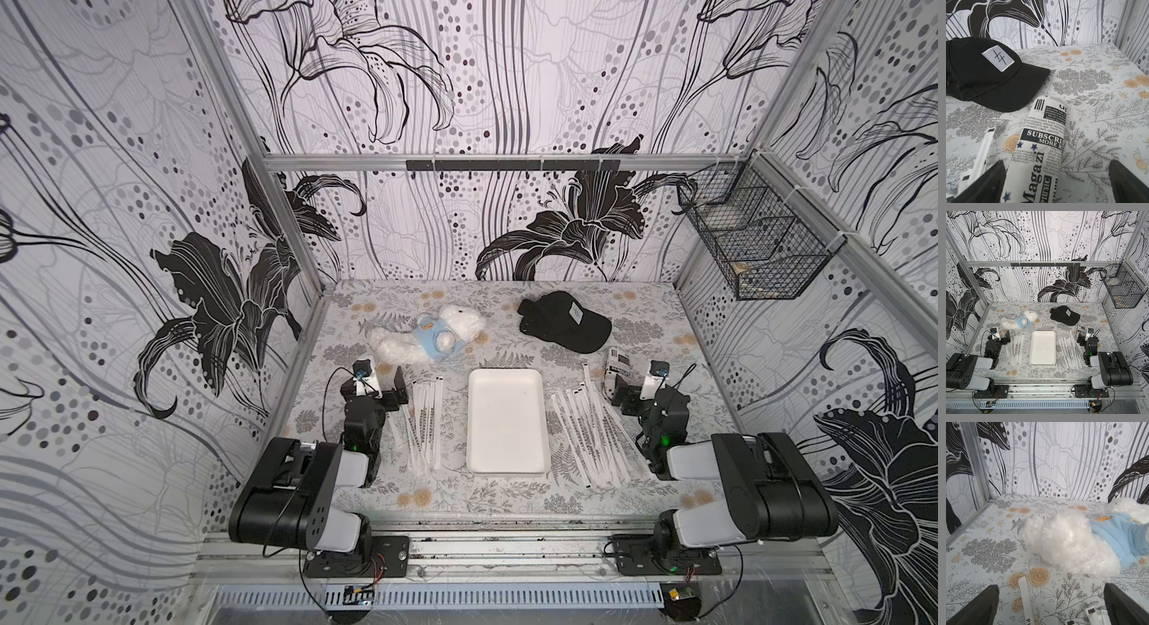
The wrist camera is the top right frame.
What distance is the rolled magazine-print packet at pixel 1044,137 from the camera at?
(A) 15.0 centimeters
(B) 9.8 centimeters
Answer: A
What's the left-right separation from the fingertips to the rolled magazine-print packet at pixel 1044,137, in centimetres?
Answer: left 1.8 centimeters
